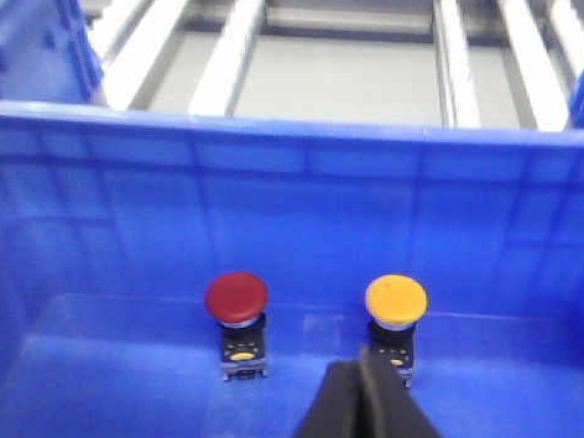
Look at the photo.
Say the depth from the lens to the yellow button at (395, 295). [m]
0.365 m

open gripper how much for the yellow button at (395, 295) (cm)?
3.6 cm

